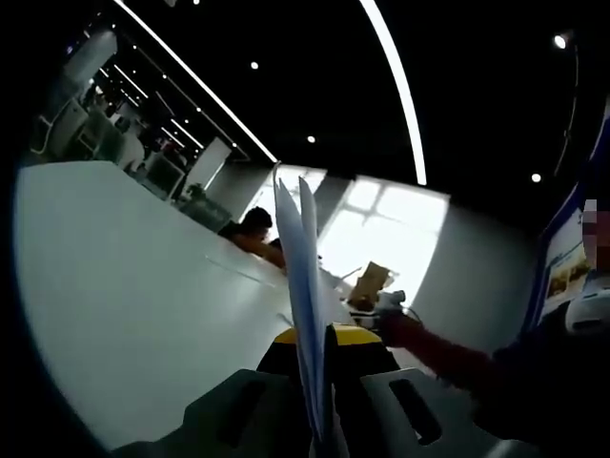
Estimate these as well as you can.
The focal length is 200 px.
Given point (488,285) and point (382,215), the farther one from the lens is point (382,215).
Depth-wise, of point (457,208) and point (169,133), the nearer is point (457,208).
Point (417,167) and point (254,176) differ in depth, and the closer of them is point (417,167).
